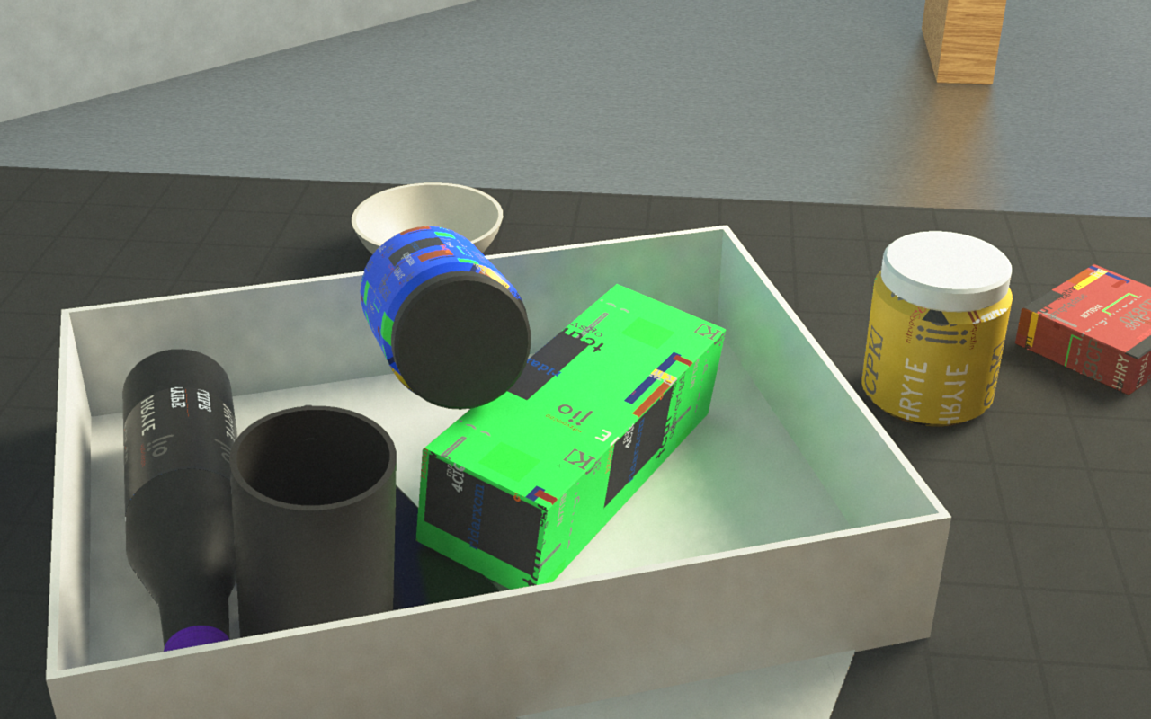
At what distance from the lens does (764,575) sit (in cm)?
66.9

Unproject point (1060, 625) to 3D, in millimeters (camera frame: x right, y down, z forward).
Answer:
(239, 132, 728)

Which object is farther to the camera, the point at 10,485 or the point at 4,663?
the point at 10,485

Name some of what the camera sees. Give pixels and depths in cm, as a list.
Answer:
- bottle (181, 492): 71.5 cm
- jar (937, 328): 82.9 cm

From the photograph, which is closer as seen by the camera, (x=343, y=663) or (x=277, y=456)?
(x=343, y=663)

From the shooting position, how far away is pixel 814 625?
69.5cm

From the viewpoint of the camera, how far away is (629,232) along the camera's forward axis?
1.076 metres

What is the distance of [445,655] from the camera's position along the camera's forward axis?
64.3 centimetres

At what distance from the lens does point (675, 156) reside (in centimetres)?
307.2

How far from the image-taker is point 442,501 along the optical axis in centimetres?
73.3

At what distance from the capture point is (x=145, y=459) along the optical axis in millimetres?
745

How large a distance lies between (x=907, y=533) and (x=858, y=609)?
0.153ft

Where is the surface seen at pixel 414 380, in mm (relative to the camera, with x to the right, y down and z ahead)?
(-80, 10, 730)

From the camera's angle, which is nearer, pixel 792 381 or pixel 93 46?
pixel 792 381

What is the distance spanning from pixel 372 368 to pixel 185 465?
0.192 meters

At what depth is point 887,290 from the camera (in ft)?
2.788

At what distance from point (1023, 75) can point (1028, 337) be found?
270.9cm

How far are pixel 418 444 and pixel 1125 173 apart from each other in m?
2.515
